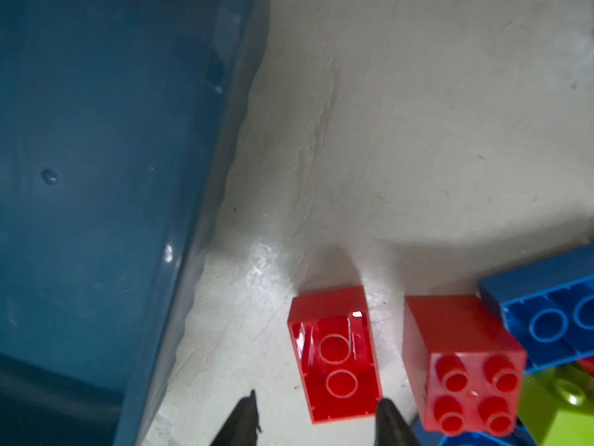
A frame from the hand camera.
Euclidean distance to the upturned red lego located at (334, 354) from fingertips	28 mm
